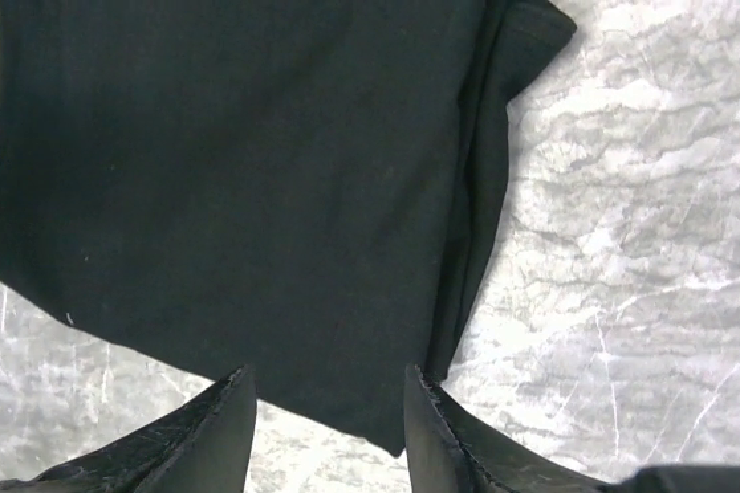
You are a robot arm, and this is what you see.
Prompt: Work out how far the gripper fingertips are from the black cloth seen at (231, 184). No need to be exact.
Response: 15 centimeters, roughly.

